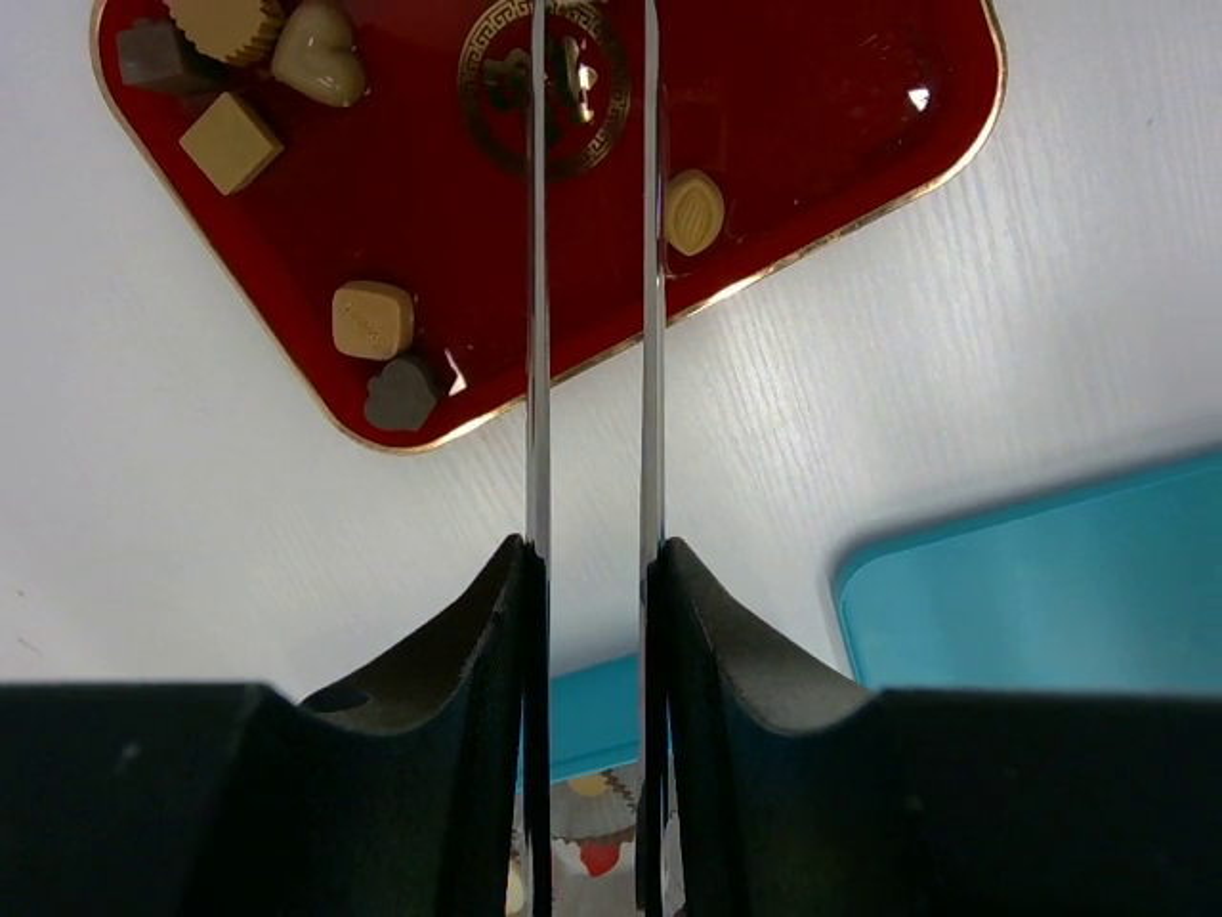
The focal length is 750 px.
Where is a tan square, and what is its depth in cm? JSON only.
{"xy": [231, 144], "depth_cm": 23.4}
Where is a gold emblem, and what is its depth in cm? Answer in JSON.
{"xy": [587, 58], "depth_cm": 22.9}
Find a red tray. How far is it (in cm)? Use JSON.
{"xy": [825, 109], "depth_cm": 23.0}
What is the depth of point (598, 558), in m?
0.30
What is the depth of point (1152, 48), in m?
0.22
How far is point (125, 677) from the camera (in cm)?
34.8
